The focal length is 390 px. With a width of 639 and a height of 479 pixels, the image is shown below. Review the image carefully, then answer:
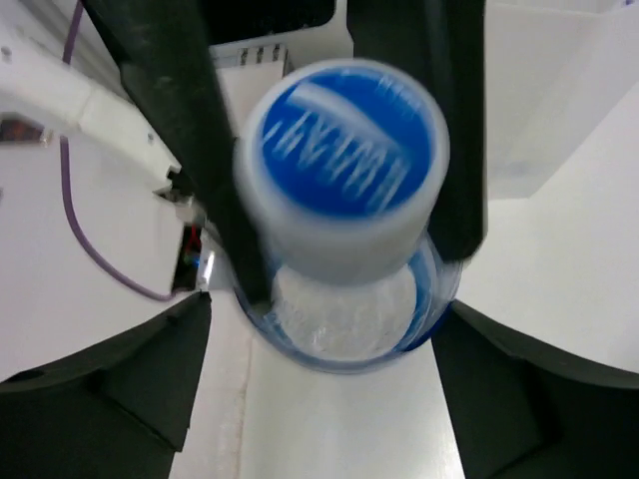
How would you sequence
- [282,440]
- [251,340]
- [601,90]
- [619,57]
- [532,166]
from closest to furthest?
[619,57] → [601,90] → [532,166] → [282,440] → [251,340]

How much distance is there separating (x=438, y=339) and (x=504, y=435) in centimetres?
5.1

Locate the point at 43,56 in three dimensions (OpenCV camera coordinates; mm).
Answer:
(-236, -157, 324)

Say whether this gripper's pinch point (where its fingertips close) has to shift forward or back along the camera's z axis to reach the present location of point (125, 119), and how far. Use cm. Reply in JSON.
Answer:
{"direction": "forward", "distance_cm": 22.0}

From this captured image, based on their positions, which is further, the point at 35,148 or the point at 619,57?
the point at 35,148

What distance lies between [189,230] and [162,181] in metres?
0.173

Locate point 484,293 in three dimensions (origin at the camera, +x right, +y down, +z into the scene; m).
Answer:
(0.182, 0.057, 0.451)

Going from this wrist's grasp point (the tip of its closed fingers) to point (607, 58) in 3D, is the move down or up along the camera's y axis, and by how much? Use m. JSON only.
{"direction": "up", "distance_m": 0.146}

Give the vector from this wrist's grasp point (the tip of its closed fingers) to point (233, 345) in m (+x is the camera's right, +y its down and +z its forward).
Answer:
(-0.114, 0.105, 0.342)

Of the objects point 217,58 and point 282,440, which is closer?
point 282,440

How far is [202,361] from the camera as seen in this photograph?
0.136 metres

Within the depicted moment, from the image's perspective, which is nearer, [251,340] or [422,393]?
[422,393]

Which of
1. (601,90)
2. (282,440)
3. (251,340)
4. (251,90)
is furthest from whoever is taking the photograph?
(251,90)

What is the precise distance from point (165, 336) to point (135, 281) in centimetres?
50.9

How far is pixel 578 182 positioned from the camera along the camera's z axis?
476mm

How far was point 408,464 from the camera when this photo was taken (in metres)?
0.404

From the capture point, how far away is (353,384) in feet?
1.461

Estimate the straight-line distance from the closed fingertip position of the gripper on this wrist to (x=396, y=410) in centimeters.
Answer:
32.9

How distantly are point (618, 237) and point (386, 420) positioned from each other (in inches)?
13.14

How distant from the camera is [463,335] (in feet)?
0.365

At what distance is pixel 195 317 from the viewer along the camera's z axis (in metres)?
0.131

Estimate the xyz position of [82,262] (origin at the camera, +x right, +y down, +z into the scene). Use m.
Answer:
(-0.373, 0.028, 0.593)

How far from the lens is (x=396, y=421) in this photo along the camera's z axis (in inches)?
16.60

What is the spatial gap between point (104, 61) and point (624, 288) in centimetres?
83.4

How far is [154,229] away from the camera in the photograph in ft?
1.923

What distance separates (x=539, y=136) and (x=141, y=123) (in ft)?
1.216

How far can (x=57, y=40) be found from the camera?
23.53 inches
